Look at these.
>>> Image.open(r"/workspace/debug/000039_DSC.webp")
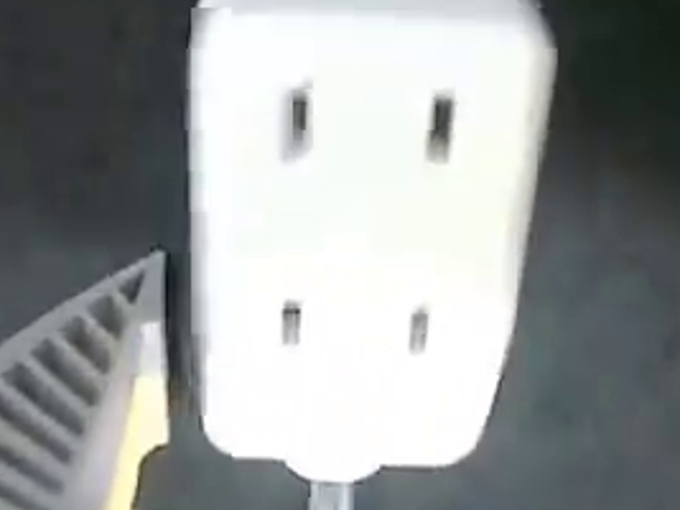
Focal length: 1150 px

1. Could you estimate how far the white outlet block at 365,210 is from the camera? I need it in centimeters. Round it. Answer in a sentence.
The camera is separated from the white outlet block at 365,210 by 12 cm.
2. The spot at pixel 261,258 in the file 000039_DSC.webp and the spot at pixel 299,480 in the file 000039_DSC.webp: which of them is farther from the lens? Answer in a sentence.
Between the spot at pixel 261,258 in the file 000039_DSC.webp and the spot at pixel 299,480 in the file 000039_DSC.webp, the one lying at greater depth is the spot at pixel 299,480 in the file 000039_DSC.webp.
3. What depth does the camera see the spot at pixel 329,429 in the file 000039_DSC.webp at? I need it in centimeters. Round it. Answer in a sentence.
The depth of the spot at pixel 329,429 in the file 000039_DSC.webp is 13 cm.
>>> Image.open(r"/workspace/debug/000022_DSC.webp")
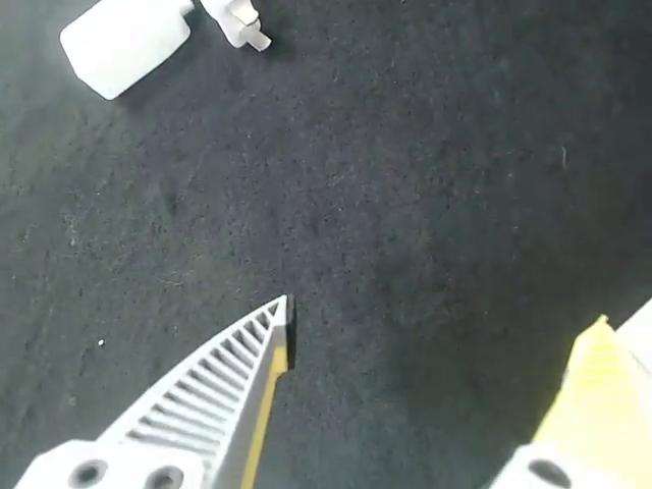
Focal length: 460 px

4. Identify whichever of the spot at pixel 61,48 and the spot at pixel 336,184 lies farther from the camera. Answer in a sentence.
Comparing the spot at pixel 61,48 with the spot at pixel 336,184, the object at greater depth is the spot at pixel 61,48.
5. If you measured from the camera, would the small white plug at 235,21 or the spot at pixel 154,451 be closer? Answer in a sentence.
Looking at the small white plug at 235,21 and the spot at pixel 154,451, the camera sits closer to the spot at pixel 154,451.
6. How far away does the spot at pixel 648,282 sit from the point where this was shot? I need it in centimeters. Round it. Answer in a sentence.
The range from the camera to the spot at pixel 648,282 is 13 cm.
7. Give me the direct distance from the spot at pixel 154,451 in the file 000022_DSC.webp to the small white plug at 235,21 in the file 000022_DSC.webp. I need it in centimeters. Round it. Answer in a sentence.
The small white plug at 235,21 in the file 000022_DSC.webp lies at a distance from the spot at pixel 154,451 in the file 000022_DSC.webp of about 17 cm.
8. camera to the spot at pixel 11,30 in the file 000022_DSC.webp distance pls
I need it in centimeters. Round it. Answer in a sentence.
The camera is separated from the spot at pixel 11,30 in the file 000022_DSC.webp by 28 cm.
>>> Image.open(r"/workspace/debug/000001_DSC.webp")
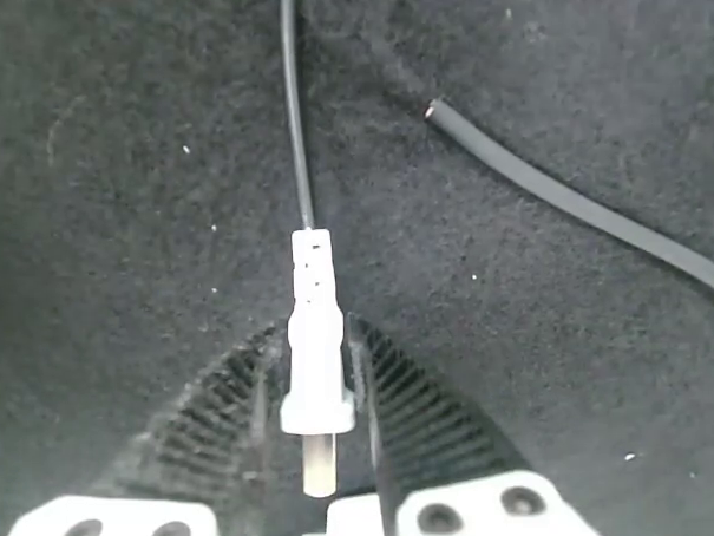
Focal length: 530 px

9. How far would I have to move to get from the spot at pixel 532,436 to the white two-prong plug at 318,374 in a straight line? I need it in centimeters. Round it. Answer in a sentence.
A string stretched from the spot at pixel 532,436 to the white two-prong plug at 318,374 would measure 6 cm.
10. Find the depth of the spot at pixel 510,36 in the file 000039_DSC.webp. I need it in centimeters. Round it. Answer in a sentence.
Looking through the camera, the spot at pixel 510,36 in the file 000039_DSC.webp is about 11 cm away.
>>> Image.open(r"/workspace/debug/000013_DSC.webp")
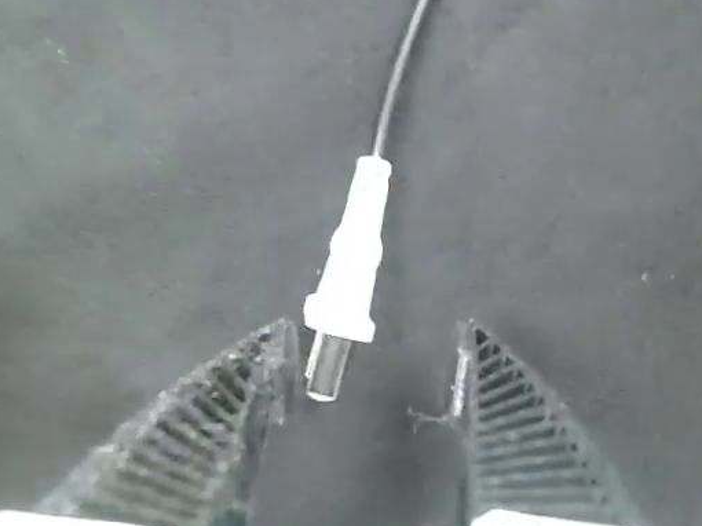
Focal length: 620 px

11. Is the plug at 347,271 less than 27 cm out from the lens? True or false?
True.
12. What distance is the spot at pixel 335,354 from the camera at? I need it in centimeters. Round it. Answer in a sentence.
From the viewpoint of this photo, the spot at pixel 335,354 is 13 cm away.
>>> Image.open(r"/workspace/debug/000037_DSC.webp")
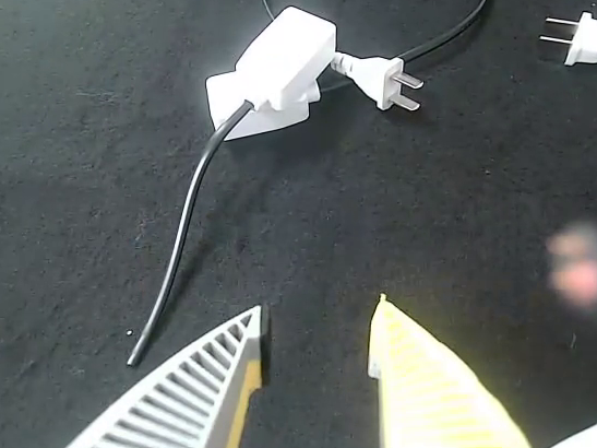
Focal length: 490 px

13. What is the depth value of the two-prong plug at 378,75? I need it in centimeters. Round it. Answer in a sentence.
Along the camera's viewing axis, the two-prong plug at 378,75 is 26 cm out.
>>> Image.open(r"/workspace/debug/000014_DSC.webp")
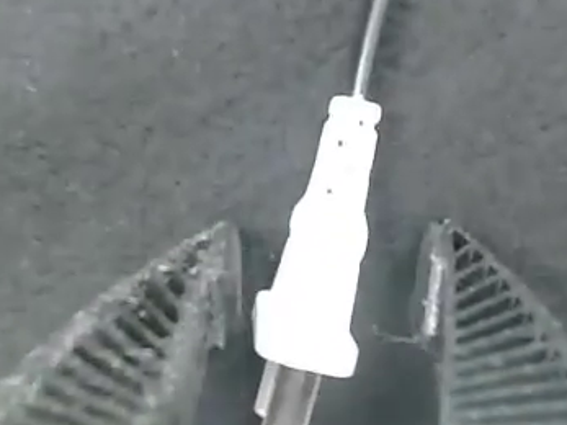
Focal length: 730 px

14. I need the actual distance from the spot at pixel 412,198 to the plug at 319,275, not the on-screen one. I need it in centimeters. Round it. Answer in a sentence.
distance from the spot at pixel 412,198 to the plug at 319,275 is roughly 2 cm
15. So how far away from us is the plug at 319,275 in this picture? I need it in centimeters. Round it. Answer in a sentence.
The estimated depth of the plug at 319,275 from the camera is 12 cm.
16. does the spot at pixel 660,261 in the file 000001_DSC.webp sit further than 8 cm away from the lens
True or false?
True.
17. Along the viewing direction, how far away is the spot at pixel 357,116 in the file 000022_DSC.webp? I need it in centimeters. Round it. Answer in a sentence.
Looking through the camera, the spot at pixel 357,116 in the file 000022_DSC.webp is about 18 cm away.
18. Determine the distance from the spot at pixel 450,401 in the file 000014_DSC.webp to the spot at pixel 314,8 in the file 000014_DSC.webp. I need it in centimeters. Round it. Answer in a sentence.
The estimated distance from the spot at pixel 314,8 in the file 000014_DSC.webp to the spot at pixel 450,401 in the file 000014_DSC.webp is 7 cm.
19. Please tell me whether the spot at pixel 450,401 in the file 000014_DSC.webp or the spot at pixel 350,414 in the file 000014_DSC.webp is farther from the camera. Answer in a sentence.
Of the spot at pixel 450,401 in the file 000014_DSC.webp and the spot at pixel 350,414 in the file 000014_DSC.webp, the one sitting further away is the spot at pixel 350,414 in the file 000014_DSC.webp.
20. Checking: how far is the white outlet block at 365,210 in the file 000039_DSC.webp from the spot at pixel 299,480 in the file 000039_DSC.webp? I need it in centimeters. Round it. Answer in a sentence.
The straight-line distance between the white outlet block at 365,210 in the file 000039_DSC.webp and the spot at pixel 299,480 in the file 000039_DSC.webp is 6 cm.
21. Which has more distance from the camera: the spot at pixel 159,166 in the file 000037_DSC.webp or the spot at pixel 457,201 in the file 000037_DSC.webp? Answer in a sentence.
Seen from the camera, of the spot at pixel 457,201 in the file 000037_DSC.webp and the spot at pixel 159,166 in the file 000037_DSC.webp the further one is the spot at pixel 159,166 in the file 000037_DSC.webp.
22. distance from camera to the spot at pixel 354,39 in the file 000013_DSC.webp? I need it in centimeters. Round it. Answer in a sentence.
From the lens, the spot at pixel 354,39 in the file 000013_DSC.webp is about 13 cm away.
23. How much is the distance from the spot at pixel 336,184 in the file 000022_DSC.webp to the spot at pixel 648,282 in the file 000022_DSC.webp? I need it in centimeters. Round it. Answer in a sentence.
The direct distance between the spot at pixel 336,184 in the file 000022_DSC.webp and the spot at pixel 648,282 in the file 000022_DSC.webp works out to 10 cm.
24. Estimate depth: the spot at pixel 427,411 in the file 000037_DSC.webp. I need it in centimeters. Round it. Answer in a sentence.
Looking through the camera, the spot at pixel 427,411 in the file 000037_DSC.webp is about 9 cm away.
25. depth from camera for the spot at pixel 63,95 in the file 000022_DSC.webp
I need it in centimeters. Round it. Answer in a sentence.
The camera's distance to the spot at pixel 63,95 in the file 000022_DSC.webp comes out to 25 cm.
